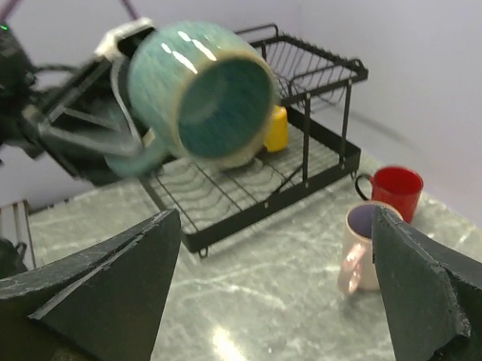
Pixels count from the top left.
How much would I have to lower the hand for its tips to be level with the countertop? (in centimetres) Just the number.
40.8

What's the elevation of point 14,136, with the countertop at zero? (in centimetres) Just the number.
34.1

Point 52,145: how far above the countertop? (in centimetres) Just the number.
36.4

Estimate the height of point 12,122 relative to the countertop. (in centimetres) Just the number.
35.6

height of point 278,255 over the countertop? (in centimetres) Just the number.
0.0

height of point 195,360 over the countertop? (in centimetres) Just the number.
0.0

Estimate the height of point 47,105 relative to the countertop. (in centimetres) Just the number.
38.5

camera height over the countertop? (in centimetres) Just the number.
51.2

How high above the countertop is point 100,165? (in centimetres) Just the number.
34.8

